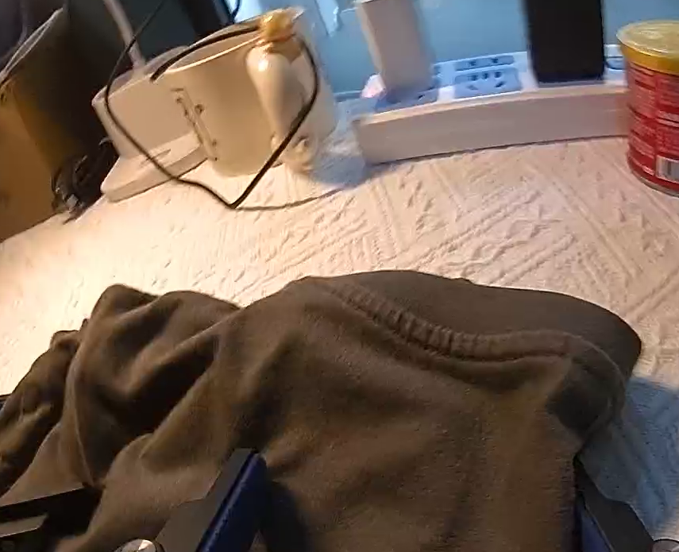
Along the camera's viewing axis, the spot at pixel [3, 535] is 110 mm out.
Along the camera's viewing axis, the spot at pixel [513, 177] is 207 mm out.
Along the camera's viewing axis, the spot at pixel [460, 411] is 109 mm out.
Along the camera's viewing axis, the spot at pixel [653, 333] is 127 mm out.
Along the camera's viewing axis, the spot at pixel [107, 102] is 329 mm out.
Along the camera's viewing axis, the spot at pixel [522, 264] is 167 mm out.
